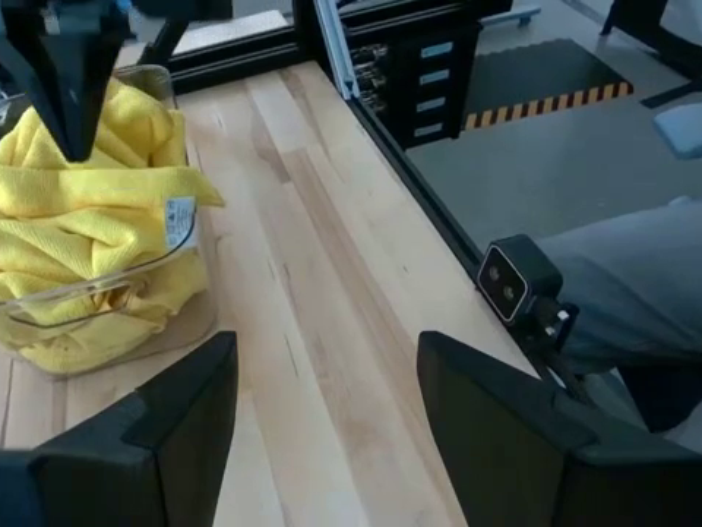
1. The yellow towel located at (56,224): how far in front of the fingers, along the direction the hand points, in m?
roughly 0.200 meters
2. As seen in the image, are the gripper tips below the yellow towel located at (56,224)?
yes
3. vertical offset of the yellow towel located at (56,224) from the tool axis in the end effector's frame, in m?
down by 0.023 meters
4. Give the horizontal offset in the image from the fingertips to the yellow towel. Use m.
left by 0.160 meters
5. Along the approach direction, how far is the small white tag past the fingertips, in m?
roughly 0.201 meters
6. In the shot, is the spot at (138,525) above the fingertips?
no
